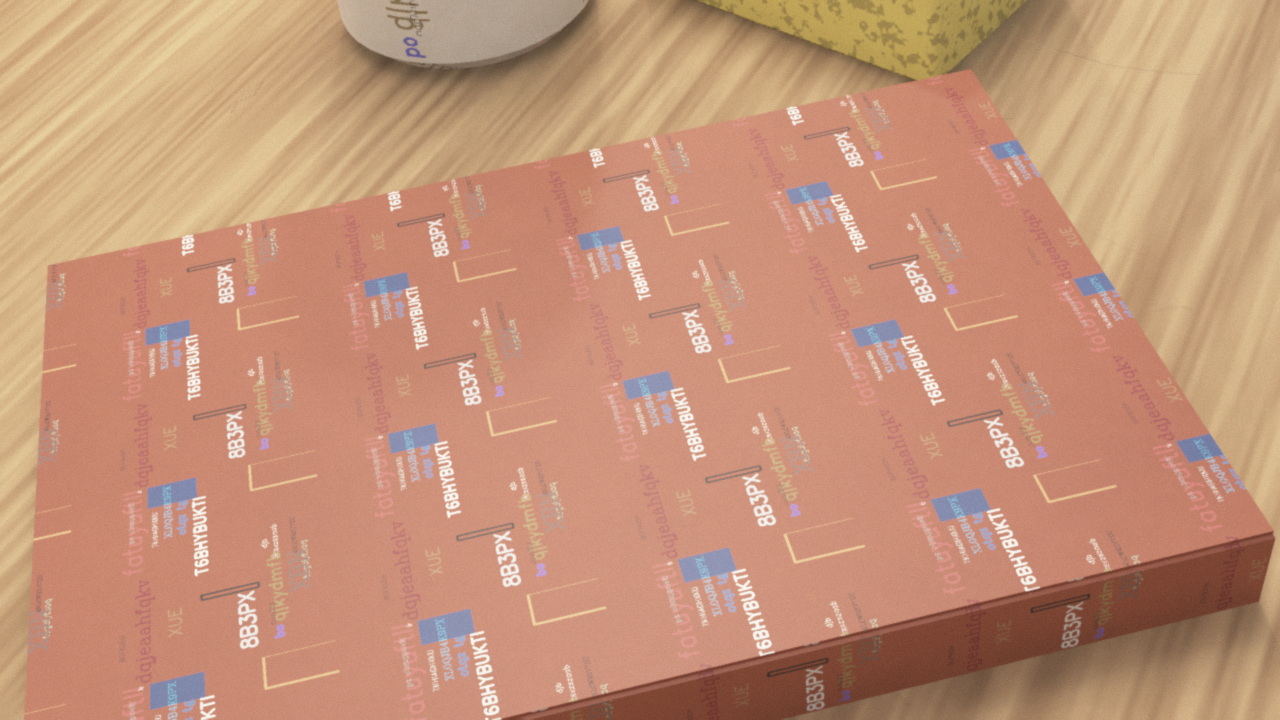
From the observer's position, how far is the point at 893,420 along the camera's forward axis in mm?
352

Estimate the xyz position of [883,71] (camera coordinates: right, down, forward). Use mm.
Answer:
(69, -81, 476)

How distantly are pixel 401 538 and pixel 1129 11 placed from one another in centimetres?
27.3

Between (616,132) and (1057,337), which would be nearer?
(1057,337)

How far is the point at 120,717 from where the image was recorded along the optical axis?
1.038 feet

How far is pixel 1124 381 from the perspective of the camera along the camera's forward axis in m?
0.353

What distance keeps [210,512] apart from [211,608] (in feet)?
0.084

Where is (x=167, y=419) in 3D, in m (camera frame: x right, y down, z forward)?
(-0.104, 0.013, 0.372)

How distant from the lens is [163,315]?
0.398 m

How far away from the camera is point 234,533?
346 millimetres

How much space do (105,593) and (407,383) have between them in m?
0.078

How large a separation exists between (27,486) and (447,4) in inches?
6.97

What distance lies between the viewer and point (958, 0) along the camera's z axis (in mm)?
456

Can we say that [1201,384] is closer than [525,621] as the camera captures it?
No

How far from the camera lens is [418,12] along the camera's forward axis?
0.477 m

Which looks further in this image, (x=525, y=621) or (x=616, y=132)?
(x=616, y=132)

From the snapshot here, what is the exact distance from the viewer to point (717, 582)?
0.326 metres

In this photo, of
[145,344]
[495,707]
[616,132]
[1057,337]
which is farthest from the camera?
[616,132]

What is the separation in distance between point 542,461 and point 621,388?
0.026 m

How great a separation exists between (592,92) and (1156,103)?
15.5cm

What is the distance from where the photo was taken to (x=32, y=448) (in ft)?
1.311

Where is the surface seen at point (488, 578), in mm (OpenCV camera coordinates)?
(-30, 43, 332)

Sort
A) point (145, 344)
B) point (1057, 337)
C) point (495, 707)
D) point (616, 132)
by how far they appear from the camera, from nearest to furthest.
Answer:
point (495, 707) → point (1057, 337) → point (145, 344) → point (616, 132)
